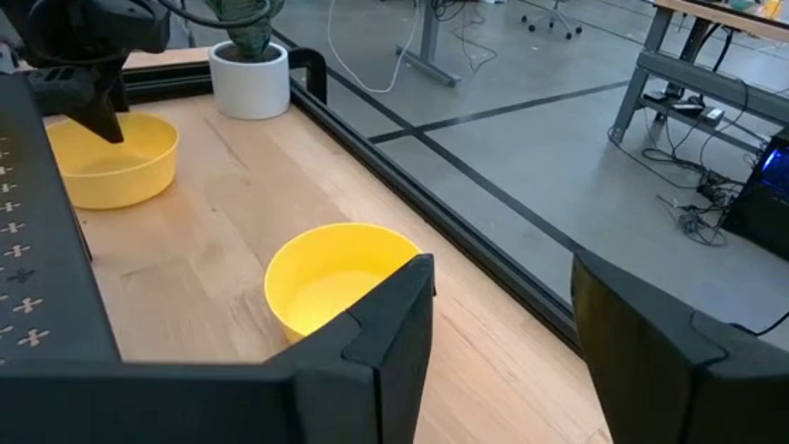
- distance left right from fingers to the yellow bowl seen at 118,174, in millimetres? Answer in JSON. Use signs: + is right.
- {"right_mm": -310}
- Estimate how much forward motion is left before the fingertips come level with the yellow bowl seen at 118,174. Report lengths in millimetres. Answer in JSON.
- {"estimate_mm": 284}
